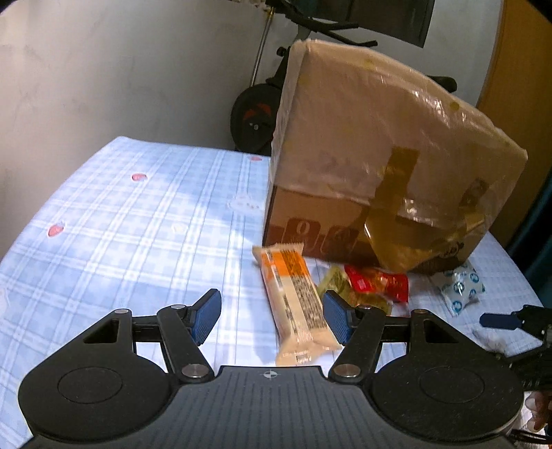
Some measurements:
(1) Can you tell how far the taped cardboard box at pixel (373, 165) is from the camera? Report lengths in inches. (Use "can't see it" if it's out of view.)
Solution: 8.6
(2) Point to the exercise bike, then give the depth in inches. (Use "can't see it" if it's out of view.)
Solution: (262, 107), 49.2 inches
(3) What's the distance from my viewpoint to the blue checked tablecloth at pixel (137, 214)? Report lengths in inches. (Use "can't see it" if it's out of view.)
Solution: 12.1
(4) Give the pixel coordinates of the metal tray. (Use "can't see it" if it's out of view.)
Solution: can't see it
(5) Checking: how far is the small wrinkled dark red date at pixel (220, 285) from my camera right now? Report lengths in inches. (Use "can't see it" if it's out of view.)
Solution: can't see it
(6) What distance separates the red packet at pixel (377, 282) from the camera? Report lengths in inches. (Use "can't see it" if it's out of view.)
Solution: 10.7
